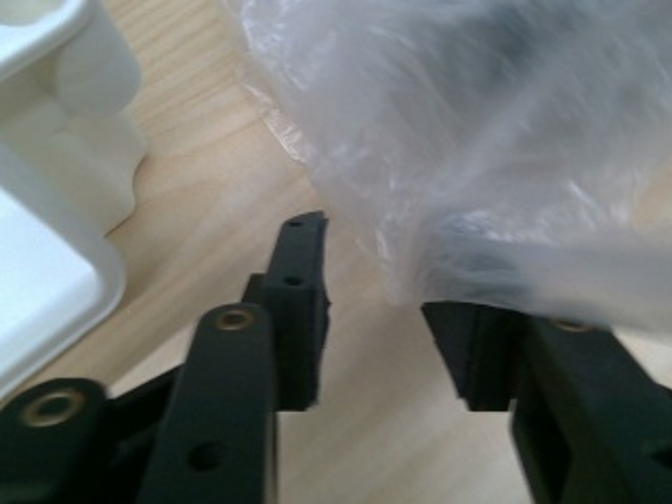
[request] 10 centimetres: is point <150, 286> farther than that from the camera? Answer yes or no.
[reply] Yes
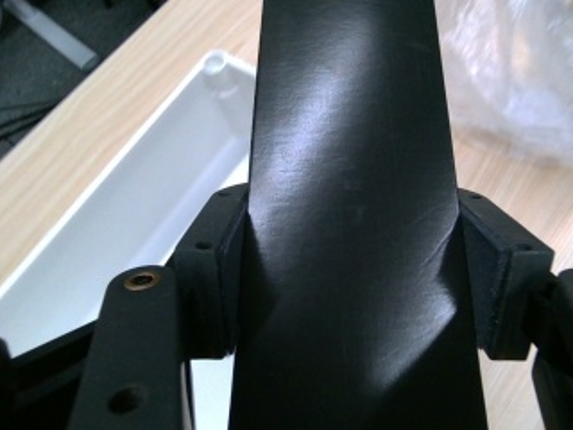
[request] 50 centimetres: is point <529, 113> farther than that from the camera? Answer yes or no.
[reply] No
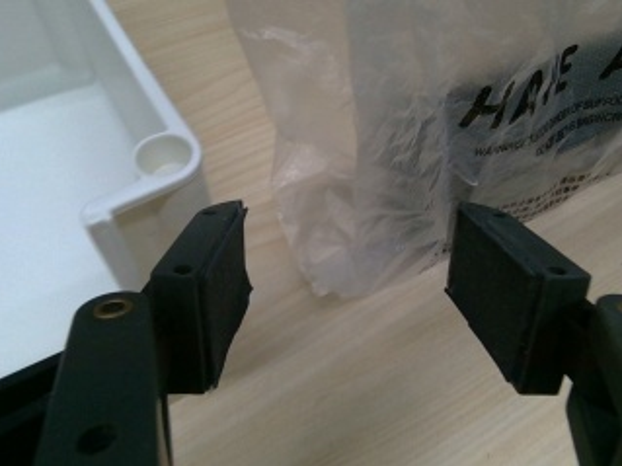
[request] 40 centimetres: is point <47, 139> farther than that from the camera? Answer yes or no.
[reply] No
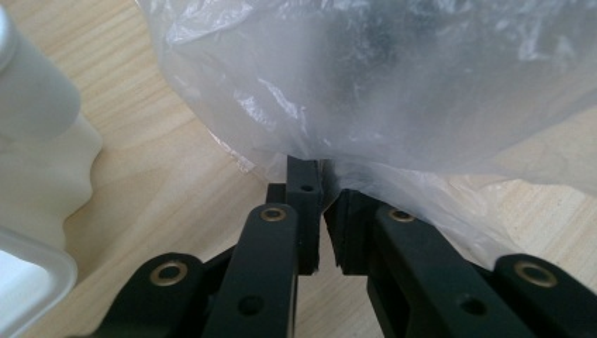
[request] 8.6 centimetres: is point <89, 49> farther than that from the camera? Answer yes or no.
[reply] Yes
